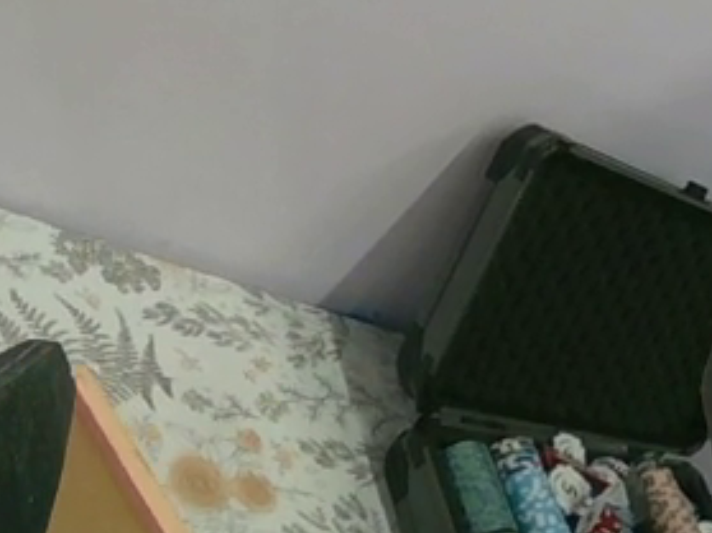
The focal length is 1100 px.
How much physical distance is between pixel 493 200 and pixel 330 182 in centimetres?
11.6

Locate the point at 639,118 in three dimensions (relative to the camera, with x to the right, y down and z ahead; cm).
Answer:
(20.6, -10.8, 78.5)

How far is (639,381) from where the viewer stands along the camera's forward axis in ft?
2.85

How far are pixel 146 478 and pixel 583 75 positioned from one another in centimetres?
38.7

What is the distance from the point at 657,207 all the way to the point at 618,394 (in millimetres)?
162

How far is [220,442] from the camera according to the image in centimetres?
71.2

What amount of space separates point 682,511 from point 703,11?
39.2 cm

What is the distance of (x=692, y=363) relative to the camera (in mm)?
893

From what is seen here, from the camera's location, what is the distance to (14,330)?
669mm

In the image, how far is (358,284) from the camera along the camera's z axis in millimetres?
865

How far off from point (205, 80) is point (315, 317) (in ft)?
0.78

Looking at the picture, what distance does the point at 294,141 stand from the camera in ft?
2.41

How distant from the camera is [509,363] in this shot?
791mm

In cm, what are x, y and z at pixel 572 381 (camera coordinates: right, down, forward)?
(16.5, 8.6, 83.0)

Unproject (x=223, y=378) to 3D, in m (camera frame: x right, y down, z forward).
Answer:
(-0.088, 0.074, 0.748)

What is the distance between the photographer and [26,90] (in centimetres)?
66.1

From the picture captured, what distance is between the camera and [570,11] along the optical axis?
698 mm

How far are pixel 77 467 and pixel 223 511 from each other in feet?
0.31
